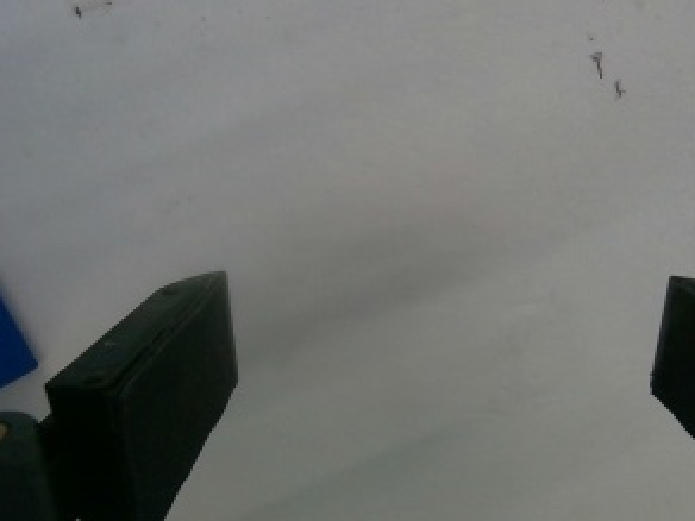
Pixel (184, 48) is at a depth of 14.1 centimetres.
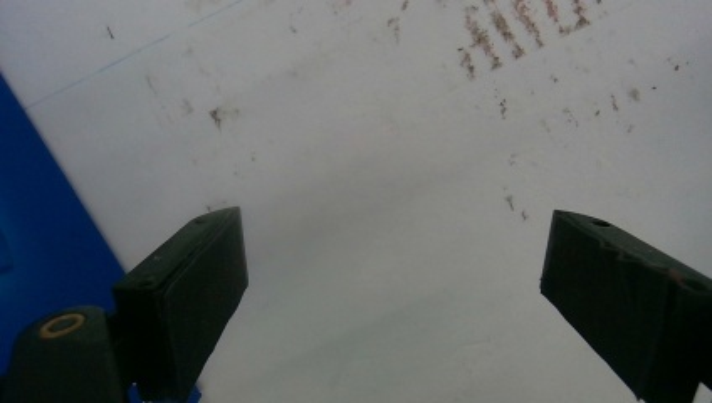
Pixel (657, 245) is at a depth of 18.1 centimetres.
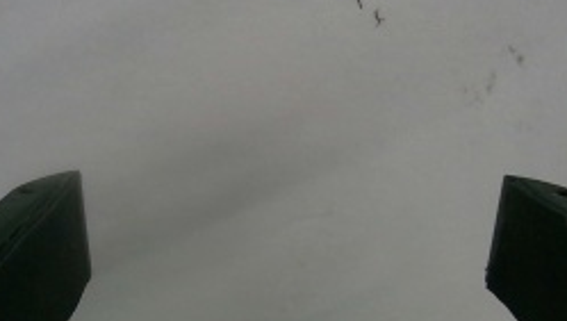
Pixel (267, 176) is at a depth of 16.1 centimetres.
